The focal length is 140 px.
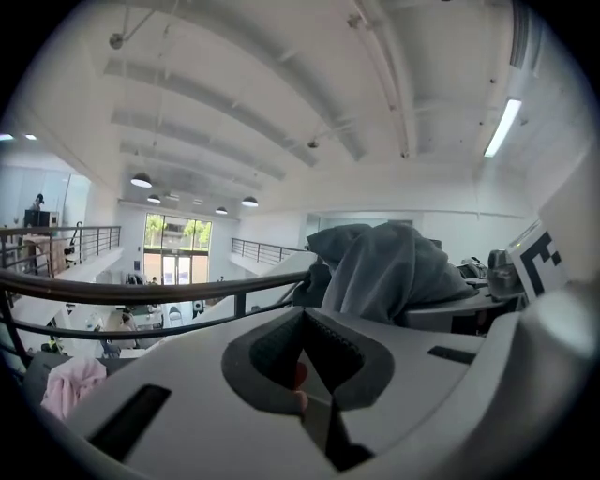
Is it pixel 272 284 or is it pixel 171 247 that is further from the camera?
pixel 171 247

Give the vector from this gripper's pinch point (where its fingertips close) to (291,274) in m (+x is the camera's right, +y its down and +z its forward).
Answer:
(-0.089, 0.227, 0.940)

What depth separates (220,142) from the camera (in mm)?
3061

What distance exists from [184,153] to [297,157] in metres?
3.422

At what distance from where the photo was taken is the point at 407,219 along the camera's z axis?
156.34 inches

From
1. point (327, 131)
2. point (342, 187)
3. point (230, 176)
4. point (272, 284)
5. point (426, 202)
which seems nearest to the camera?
point (272, 284)

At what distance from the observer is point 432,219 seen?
2.555 meters

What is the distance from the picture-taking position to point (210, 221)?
5988mm

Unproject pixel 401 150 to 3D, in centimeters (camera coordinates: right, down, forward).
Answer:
(207.9, -181.3, 230.8)

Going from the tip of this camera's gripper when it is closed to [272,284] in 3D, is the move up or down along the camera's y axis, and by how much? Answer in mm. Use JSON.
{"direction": "down", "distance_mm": 256}

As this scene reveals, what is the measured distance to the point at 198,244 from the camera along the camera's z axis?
5.875 m

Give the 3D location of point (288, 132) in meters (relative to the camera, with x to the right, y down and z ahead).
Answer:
(-0.314, -2.447, 2.852)

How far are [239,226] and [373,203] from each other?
5.981m

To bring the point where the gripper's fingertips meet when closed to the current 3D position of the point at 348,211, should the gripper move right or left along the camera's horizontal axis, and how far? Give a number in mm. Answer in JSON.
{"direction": "right", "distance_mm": 1207}

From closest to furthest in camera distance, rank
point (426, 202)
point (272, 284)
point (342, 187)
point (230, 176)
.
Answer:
1. point (272, 284)
2. point (426, 202)
3. point (342, 187)
4. point (230, 176)

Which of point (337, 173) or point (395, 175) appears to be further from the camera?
point (337, 173)

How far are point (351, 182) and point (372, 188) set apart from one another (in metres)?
0.618

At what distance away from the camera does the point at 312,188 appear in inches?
166.21

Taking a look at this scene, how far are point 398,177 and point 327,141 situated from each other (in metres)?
1.880

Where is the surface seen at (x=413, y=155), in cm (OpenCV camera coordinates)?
(242.4, -178.3, 232.7)

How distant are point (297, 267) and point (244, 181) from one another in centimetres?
402.9

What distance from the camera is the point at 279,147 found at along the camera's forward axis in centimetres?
338.7

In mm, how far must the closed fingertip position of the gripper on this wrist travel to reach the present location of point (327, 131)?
2704

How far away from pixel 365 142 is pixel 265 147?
8.321 feet

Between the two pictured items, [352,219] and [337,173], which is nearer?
[337,173]

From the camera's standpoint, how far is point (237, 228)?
678.8 centimetres

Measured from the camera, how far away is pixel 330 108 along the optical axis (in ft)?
6.476
